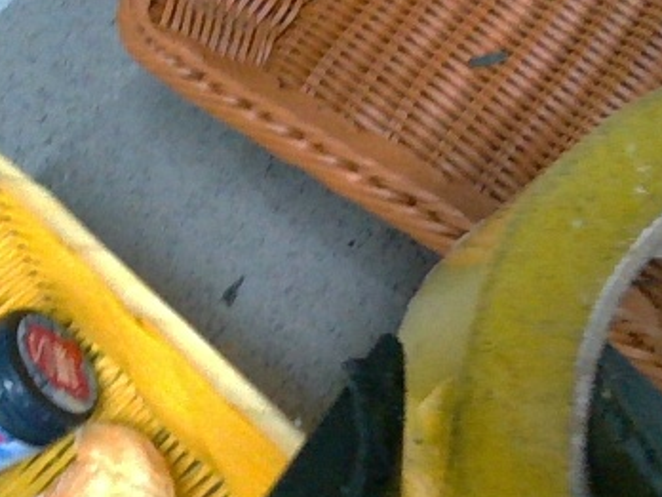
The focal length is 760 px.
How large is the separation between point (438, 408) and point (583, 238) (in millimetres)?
27

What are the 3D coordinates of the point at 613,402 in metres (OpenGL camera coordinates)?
(0.031, -0.017, -0.082)

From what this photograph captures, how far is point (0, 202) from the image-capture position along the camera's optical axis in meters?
0.291

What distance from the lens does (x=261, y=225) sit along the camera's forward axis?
316 millimetres

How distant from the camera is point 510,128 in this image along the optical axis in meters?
0.289

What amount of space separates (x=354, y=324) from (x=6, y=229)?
13.7 cm

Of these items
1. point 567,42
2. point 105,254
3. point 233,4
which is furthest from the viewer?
point 233,4

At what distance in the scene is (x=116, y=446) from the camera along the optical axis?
0.870 feet

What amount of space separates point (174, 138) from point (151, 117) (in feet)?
0.059

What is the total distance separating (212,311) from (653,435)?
0.246 m

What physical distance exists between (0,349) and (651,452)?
0.233 meters

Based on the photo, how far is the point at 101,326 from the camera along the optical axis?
0.280m

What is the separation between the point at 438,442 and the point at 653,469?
0.078ft

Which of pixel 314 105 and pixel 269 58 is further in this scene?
pixel 269 58

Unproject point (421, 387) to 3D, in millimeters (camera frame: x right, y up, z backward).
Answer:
(11, -17, -93)

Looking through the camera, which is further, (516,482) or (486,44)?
(486,44)

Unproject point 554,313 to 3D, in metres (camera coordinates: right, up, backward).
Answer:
(0.026, -0.008, -0.087)

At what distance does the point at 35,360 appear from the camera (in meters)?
0.266

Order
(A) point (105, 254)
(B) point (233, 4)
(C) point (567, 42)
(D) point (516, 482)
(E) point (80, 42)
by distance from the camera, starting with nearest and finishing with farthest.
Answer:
(D) point (516, 482)
(A) point (105, 254)
(C) point (567, 42)
(B) point (233, 4)
(E) point (80, 42)

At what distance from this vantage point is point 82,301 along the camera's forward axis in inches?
11.02

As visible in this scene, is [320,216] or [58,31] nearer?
[320,216]

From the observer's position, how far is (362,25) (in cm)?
32.4

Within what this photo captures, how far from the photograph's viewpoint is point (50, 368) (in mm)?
271
